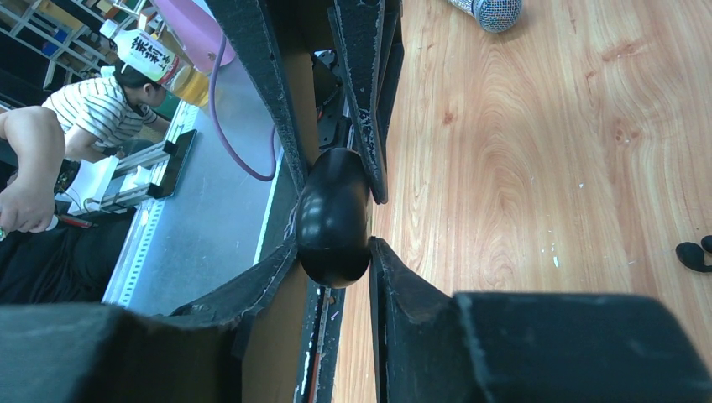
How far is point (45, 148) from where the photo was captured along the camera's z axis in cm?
85.0

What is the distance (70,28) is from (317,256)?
16.306 feet

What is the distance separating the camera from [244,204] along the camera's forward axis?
58.7 cm

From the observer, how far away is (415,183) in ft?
1.341

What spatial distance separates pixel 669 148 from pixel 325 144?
372 millimetres

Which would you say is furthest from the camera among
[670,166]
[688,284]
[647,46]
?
[647,46]

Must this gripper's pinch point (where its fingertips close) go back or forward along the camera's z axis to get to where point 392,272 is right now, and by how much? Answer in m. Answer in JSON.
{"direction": "back", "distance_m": 0.051}

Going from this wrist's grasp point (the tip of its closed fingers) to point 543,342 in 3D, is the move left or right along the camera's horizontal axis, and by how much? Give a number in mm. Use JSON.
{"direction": "right", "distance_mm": 23}

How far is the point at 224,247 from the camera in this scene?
22.41 inches

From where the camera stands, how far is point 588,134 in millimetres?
320

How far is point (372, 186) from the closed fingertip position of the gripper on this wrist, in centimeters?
2.7

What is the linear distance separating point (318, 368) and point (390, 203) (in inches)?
7.89

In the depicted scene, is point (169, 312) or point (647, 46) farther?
point (169, 312)

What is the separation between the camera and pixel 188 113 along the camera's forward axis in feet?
2.906

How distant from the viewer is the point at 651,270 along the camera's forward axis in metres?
0.257

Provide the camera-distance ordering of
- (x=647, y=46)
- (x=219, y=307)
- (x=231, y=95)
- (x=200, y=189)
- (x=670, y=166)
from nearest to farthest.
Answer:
(x=219, y=307), (x=670, y=166), (x=647, y=46), (x=200, y=189), (x=231, y=95)

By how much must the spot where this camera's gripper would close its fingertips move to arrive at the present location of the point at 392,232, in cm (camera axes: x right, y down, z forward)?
(5.0, 1.8, 25.1)

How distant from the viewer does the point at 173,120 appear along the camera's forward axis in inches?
36.43

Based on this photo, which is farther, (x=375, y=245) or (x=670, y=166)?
(x=670, y=166)

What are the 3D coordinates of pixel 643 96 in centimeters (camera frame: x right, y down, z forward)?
(25.0, -8.8, 30.6)

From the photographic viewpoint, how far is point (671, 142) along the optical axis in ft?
0.924

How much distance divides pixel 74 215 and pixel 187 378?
1179mm

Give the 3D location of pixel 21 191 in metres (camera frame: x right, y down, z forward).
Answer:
(-0.732, -0.019, 0.789)

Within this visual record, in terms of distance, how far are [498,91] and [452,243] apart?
17.8 centimetres

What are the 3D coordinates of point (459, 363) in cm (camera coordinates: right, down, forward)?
(1.0, 1.5, 3.4)

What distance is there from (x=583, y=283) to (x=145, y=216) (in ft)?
2.670

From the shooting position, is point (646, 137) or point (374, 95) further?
point (646, 137)
